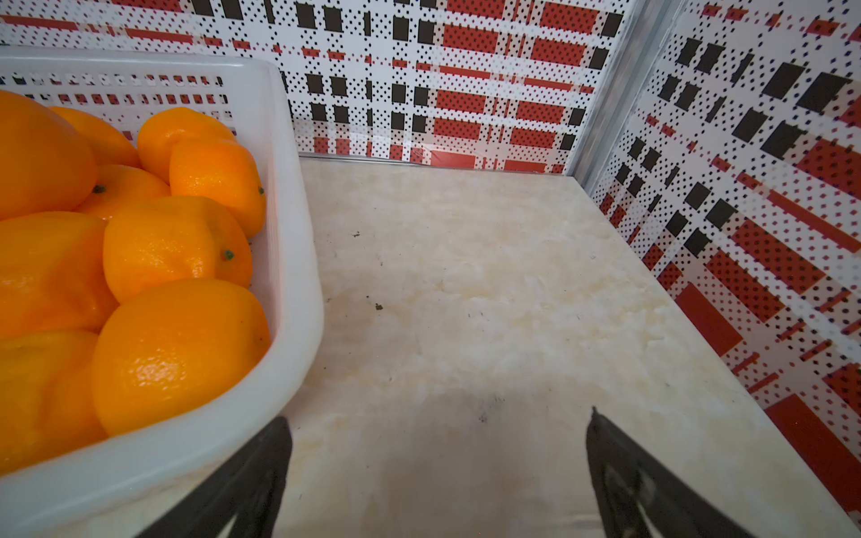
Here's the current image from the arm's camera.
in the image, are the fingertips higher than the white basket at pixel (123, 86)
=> no
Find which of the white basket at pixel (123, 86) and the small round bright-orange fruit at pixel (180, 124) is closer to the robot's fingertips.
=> the small round bright-orange fruit
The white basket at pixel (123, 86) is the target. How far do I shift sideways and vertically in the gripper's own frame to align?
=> left by 10.6 inches, then up by 3.9 inches
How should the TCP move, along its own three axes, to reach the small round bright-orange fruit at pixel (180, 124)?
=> left by 8.0 inches, then up by 2.9 inches, then forward by 7.7 inches
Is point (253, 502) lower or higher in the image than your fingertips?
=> lower
